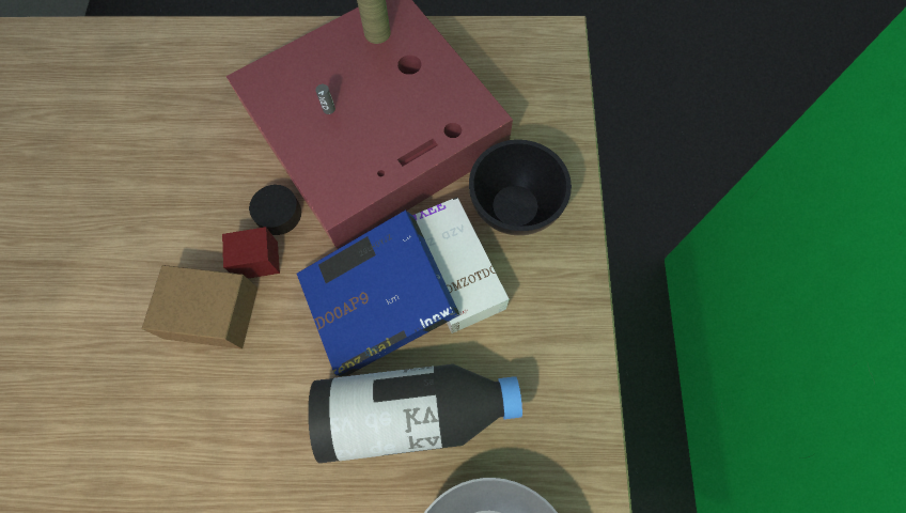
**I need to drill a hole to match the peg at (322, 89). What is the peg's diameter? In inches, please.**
About 0.4 inches.

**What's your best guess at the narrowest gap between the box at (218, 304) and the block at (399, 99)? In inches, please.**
About 2.9 inches.

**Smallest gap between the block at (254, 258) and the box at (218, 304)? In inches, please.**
About 0.2 inches.

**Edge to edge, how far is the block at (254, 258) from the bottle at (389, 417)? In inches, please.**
About 4.2 inches.

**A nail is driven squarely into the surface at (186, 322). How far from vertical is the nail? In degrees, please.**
About 0 degrees.

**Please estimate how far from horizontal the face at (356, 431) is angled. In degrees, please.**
About 26 degrees.

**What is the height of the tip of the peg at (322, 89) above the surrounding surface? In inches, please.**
About 1.1 inches.

